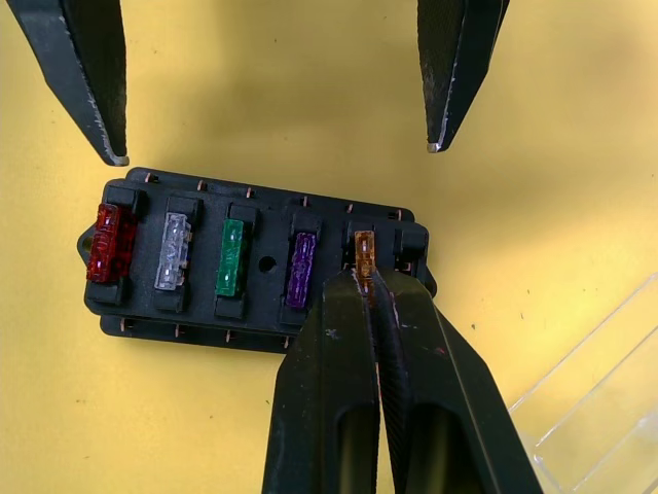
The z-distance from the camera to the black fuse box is 12 centimetres.
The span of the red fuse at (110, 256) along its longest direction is 2 centimetres.
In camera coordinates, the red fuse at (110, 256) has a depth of 11 centimetres.
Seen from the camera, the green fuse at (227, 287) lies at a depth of 11 centimetres.
